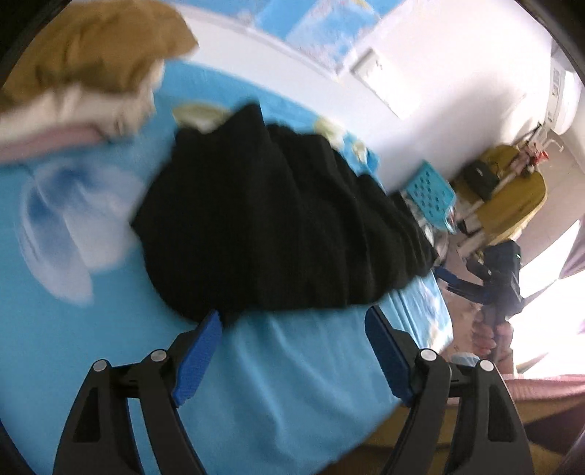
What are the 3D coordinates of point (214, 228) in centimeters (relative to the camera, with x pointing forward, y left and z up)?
(15.6, 5.5, 1.7)

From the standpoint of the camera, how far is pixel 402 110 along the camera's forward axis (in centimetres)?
50.7

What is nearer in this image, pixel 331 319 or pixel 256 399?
pixel 256 399

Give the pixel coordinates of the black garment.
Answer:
[278,219]

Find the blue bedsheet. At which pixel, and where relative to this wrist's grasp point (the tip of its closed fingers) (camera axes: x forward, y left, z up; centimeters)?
(300,365), offset (3.9, -0.8, -5.9)

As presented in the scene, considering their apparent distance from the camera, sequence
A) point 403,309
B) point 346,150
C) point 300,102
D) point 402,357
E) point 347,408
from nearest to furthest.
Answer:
point 402,357 < point 347,408 < point 403,309 < point 300,102 < point 346,150

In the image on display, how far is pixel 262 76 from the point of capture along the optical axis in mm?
354

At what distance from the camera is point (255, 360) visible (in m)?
0.150

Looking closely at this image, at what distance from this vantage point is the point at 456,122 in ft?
1.965

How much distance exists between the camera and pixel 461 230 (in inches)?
37.25

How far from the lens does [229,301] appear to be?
14.6 cm

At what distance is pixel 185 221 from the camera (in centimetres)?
15.3

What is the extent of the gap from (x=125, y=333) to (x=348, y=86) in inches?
23.28

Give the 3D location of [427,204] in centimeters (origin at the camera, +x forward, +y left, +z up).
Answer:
(79.7, -56.1, 19.4)

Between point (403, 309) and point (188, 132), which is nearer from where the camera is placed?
point (188, 132)

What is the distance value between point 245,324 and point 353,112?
0.571 metres

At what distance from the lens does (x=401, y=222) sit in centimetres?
29.2

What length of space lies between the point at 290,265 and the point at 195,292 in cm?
7.3

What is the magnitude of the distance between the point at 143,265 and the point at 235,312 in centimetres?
7.4
